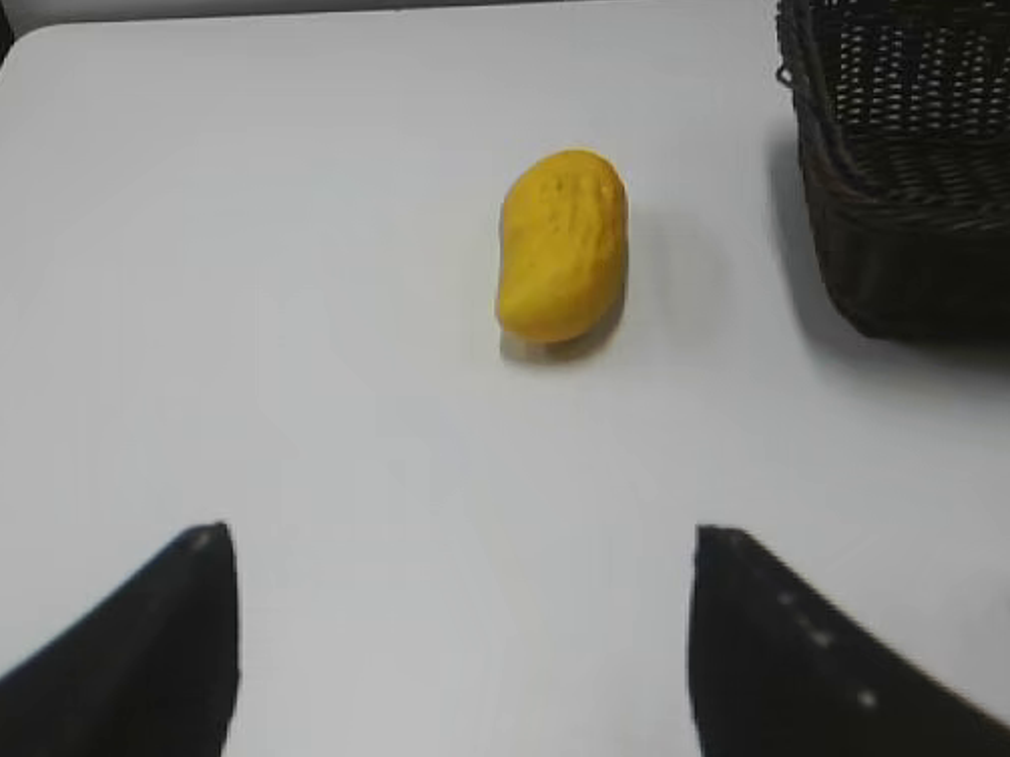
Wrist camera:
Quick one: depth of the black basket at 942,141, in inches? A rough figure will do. 21 in from the camera.
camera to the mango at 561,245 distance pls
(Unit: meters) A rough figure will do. About 0.44 m.
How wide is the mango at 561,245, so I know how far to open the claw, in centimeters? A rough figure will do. Looks like 6 cm.
